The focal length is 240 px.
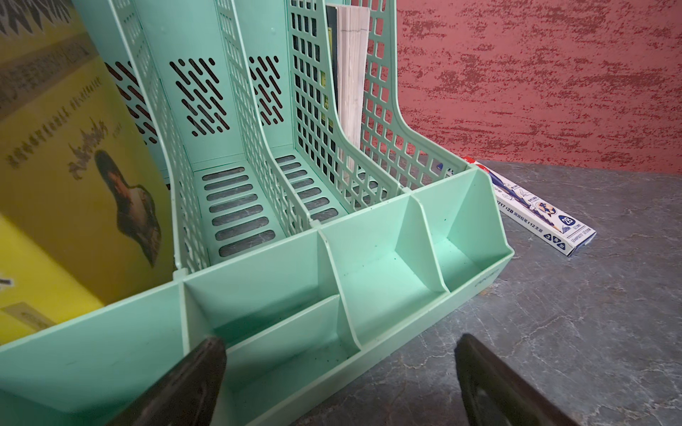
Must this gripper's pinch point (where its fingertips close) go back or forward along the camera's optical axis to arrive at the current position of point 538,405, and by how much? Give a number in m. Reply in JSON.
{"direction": "back", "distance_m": 0.034}

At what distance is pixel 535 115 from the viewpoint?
394 millimetres

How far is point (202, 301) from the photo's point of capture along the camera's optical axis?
138 mm

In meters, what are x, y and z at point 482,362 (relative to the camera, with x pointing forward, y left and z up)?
(0.078, -0.047, -0.046)

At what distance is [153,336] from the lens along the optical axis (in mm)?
135

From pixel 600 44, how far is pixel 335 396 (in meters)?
0.52

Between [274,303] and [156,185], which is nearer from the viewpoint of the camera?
[274,303]

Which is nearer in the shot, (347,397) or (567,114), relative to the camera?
(347,397)

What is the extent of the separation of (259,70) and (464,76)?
1.005 ft

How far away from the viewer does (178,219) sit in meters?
0.16

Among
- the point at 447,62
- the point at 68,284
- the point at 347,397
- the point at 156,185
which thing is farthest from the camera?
the point at 447,62

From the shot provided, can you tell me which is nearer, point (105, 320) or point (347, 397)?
point (105, 320)

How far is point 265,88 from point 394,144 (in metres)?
0.20

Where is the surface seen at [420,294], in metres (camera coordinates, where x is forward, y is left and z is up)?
(0.195, -0.066, -0.064)

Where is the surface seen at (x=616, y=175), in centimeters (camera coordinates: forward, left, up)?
(39.2, -45.5, 5.4)

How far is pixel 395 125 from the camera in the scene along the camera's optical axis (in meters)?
0.29

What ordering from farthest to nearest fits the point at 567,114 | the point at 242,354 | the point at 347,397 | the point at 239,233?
the point at 567,114
the point at 239,233
the point at 347,397
the point at 242,354

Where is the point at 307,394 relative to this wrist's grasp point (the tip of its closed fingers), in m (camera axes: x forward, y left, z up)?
(0.040, 0.018, -0.047)

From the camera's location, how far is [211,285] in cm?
13.6

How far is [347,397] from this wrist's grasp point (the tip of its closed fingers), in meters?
0.10

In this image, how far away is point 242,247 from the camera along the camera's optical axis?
255 millimetres

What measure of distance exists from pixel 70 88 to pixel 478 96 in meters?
0.47

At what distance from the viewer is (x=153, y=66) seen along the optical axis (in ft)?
0.86

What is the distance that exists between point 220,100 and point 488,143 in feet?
1.46

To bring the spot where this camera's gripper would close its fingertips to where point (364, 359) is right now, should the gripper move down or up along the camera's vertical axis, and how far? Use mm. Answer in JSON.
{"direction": "down", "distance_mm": 39}

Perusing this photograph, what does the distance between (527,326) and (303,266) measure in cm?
20.1

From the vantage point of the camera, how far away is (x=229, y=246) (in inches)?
10.00
